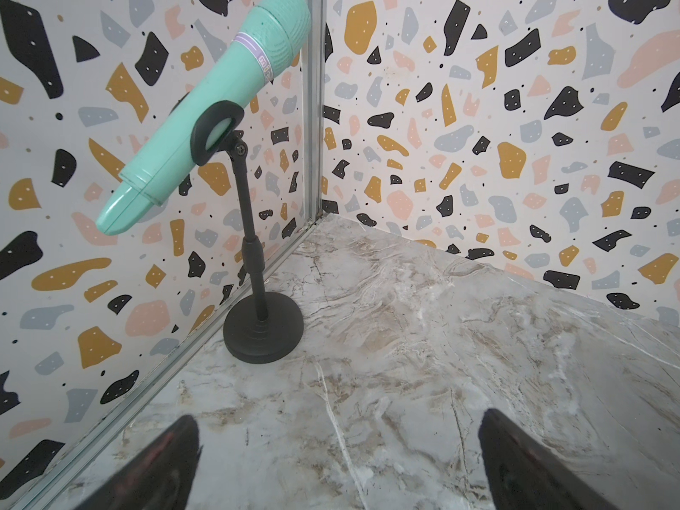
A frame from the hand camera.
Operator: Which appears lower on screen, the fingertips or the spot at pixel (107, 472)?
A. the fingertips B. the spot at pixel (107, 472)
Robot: B.
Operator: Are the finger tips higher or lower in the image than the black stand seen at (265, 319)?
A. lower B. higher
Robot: A.
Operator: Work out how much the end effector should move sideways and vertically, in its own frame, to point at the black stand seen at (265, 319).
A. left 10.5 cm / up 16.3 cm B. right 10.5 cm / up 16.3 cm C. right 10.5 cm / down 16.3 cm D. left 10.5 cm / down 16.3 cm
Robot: D.
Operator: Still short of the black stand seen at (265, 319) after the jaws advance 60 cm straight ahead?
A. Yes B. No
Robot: B.
